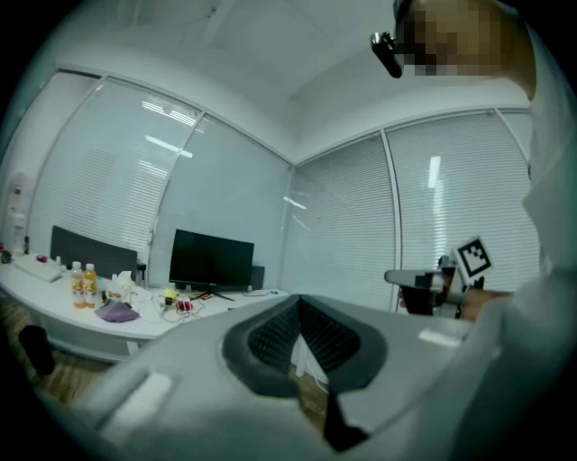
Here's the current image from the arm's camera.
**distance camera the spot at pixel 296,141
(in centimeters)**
approx. 204.5cm

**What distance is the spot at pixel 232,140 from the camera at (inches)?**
approx. 51.4in

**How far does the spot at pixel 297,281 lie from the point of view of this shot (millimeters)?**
approx. 1367mm

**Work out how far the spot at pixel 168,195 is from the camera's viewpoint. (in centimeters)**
approx. 89.2cm

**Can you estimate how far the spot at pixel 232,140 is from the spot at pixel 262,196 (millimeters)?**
approx. 747mm

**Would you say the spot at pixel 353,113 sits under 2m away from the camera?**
yes

